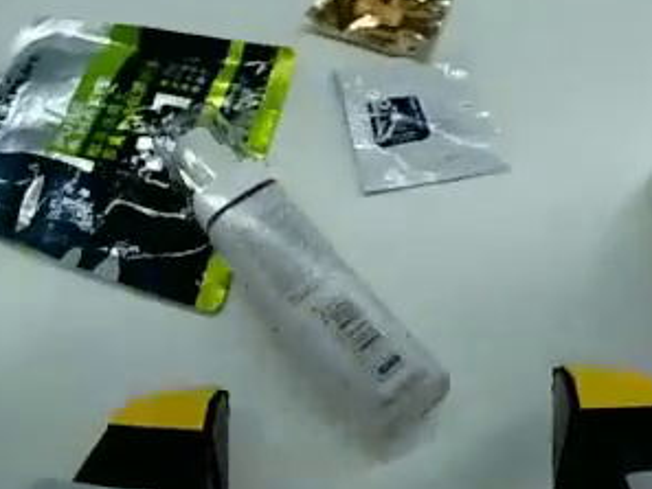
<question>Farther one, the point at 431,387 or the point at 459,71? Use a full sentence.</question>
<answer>Comparing the point at 459,71 and the point at 431,387, the more distant object is the point at 459,71.</answer>
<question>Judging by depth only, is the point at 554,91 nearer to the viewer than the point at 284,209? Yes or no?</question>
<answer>no</answer>
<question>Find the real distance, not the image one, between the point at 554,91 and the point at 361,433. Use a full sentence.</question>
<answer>Taking depth into account, the point at 554,91 and the point at 361,433 are 176 millimeters apart.</answer>
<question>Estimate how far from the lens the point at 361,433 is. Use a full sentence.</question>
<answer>Seen from the camera, the point at 361,433 lies at a depth of 144 millimeters.</answer>
